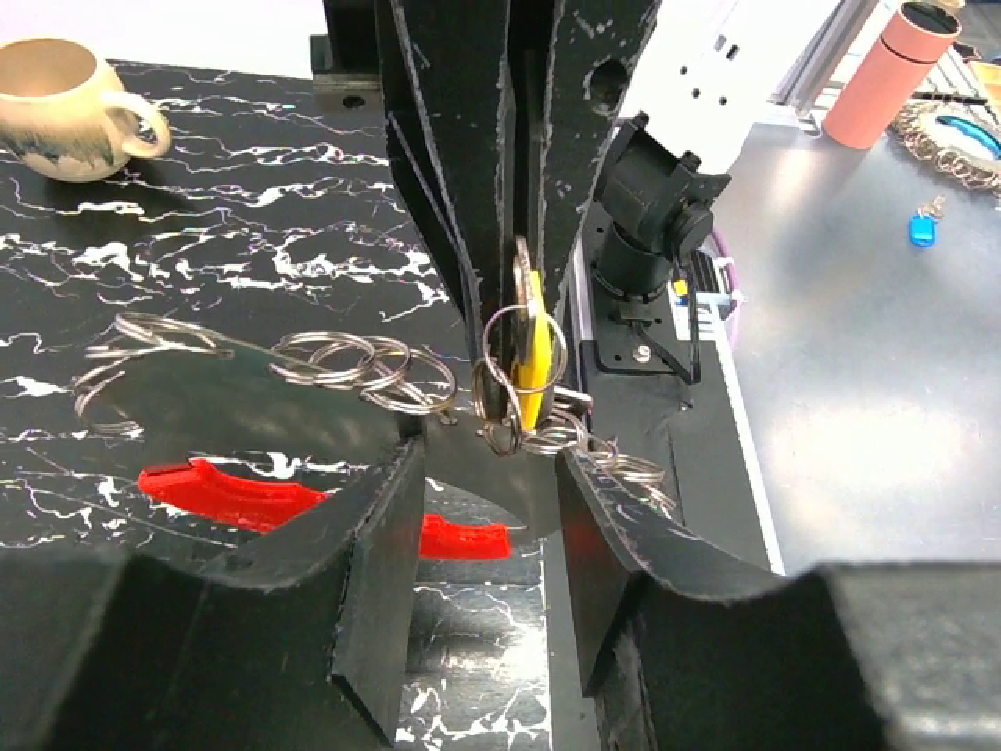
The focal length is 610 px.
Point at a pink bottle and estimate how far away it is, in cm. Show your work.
Location: (923, 30)
Edges: (867, 57), (913, 92)
Apparent span = √((913 − 867)² + (92 − 57)²) = 58 px
Real span ≈ 6.1 cm
Distance = focal length × real span / apparent span = 610 × 6.1 / 58 = 64.2 cm
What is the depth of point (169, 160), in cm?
55.5
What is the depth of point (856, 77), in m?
0.66
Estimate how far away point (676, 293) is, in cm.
54.8
